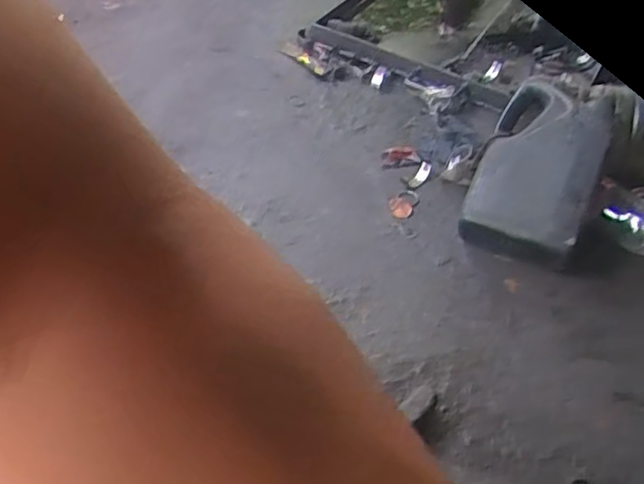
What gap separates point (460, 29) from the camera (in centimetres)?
157.4

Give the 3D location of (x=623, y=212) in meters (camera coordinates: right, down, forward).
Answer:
(0.528, -0.052, 1.113)

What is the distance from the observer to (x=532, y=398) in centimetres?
96.3

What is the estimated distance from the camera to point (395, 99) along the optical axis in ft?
4.675

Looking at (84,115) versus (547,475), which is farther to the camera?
(547,475)

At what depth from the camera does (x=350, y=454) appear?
12.3 cm

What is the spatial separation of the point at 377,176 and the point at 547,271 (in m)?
0.372

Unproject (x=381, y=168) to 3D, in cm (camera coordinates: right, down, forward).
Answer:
(12.0, -14.8, 128.5)

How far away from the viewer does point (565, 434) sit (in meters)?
0.921

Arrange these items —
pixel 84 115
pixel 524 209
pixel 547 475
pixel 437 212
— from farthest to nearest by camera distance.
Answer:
pixel 437 212
pixel 524 209
pixel 547 475
pixel 84 115

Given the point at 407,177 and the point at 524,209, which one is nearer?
the point at 524,209

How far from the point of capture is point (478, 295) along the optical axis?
42.56 inches

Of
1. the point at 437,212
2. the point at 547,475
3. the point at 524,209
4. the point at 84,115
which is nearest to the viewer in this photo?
the point at 84,115

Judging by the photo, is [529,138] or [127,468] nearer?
[127,468]

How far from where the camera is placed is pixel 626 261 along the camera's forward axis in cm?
111.8

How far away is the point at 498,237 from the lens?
3.582 ft

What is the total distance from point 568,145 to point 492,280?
0.260 meters

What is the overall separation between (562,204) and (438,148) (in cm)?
33.1

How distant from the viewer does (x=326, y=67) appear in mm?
1467

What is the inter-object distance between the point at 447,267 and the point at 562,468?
37.9cm

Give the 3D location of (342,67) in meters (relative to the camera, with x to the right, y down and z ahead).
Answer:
(0.048, -0.402, 1.462)

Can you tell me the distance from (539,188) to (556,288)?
0.180 meters

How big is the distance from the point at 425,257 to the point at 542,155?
0.263 meters
